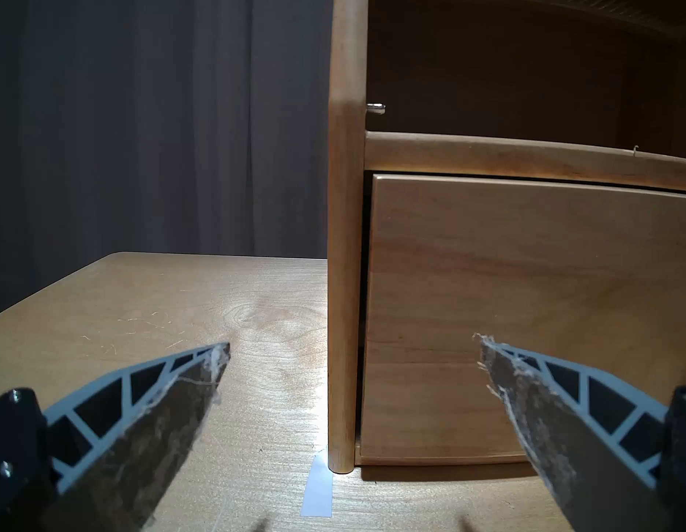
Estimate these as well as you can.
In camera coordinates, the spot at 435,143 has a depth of 130 mm.
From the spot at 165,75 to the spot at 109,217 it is 423 mm.
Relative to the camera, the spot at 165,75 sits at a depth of 880 mm.
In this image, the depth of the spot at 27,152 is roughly 933 mm.
